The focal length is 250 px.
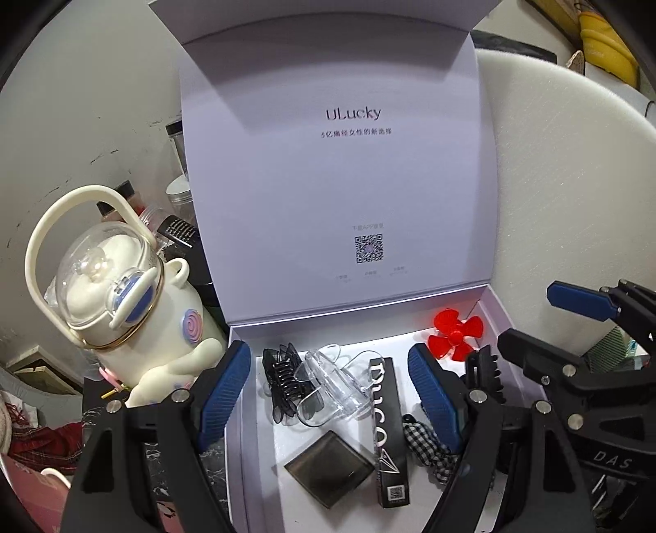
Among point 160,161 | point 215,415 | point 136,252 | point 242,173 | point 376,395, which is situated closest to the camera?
point 215,415

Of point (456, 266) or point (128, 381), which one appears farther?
point (456, 266)

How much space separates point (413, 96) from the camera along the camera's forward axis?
5.03 inches

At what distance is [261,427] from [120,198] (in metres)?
0.20

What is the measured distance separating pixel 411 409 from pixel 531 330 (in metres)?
0.13

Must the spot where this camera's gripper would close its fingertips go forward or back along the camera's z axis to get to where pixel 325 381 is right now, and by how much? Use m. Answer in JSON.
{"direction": "forward", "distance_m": 0.051}

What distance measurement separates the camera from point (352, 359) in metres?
0.21

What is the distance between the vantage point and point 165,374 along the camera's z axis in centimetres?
12.2

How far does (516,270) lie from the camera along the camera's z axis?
164mm

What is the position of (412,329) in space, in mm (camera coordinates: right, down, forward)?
(80, 48, 222)

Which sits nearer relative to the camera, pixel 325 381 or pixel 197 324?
pixel 197 324

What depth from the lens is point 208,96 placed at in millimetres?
118

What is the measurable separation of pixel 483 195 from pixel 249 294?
0.624 ft

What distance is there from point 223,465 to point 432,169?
0.28m

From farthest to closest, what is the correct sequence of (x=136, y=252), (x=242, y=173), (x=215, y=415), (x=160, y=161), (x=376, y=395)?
(x=160, y=161)
(x=376, y=395)
(x=242, y=173)
(x=136, y=252)
(x=215, y=415)

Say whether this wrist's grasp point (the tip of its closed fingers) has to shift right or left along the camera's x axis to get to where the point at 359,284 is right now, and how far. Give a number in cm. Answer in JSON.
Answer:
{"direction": "right", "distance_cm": 2.3}

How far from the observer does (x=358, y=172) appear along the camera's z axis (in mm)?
147

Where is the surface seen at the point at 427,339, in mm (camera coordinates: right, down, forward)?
(91, 55, 208)

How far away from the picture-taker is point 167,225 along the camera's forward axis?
24.0 cm

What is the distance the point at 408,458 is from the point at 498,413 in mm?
134

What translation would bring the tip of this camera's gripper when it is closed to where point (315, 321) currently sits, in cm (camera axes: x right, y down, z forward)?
(-0.8, -0.1, 6.0)

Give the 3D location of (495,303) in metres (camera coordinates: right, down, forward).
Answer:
(0.144, 0.022, 0.180)

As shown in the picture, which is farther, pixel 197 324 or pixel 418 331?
pixel 418 331

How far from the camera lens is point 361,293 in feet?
0.59

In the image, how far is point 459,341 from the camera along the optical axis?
192 mm

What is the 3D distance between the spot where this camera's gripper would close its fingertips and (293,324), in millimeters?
64

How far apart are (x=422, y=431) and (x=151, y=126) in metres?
0.44
